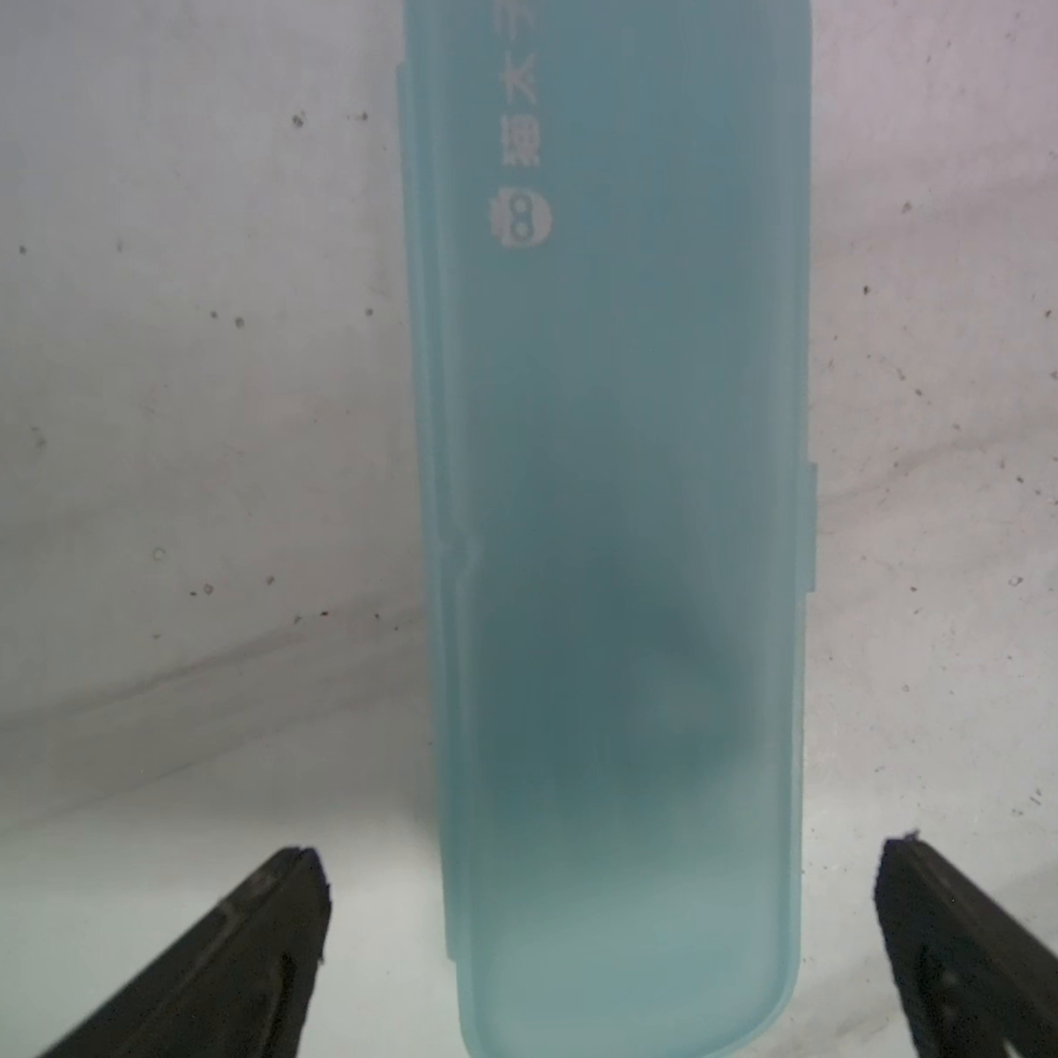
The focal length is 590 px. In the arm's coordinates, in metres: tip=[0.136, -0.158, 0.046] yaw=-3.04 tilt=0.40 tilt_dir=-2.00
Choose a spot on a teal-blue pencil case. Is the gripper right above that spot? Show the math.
Teal-blue pencil case: pixel (614, 549)
Spot straight below the gripper: (544, 758)
Offset right in the image ≈ 0.014 m
Offset up in the image ≈ 0.043 m
Image right, in the arm's axes = (cos(yaw), sin(yaw)) = (cos(-3.04), sin(-3.04)) = (-0.995, -0.101)
Image up, in the arm's axes = (-sin(yaw), cos(yaw)) = (0.101, -0.995)
Move = offset right × image right + offset up × image up = 0.014 × (-0.995, -0.101) + 0.043 × (0.101, -0.995) = (-0.010, -0.044) m
New position = tip + move = (0.136, -0.158) + (-0.010, -0.044) = (0.126, -0.202) m
Length of the move = √((-0.010)² + (-0.044)²) = 0.045 m
Lined up (within 0.02 m)? 0.045 ≥ 0.02, so no
